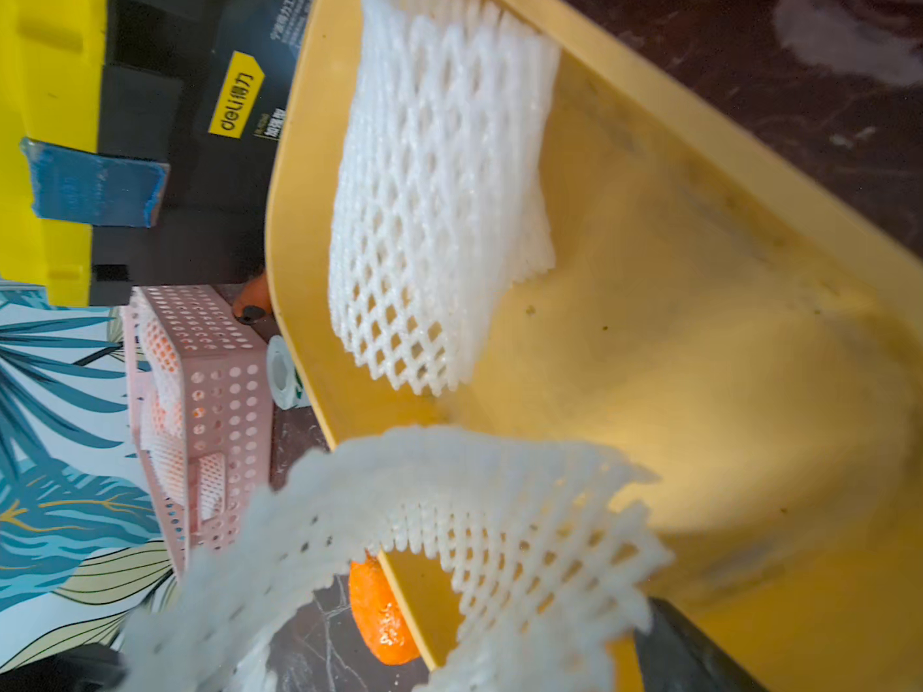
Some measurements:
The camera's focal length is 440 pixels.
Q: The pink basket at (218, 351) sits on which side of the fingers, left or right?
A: left
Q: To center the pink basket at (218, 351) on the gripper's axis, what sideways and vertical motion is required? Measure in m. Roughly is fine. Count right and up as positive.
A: (-0.18, -0.06)
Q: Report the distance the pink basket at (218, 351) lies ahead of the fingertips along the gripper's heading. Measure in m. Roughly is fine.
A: 0.28
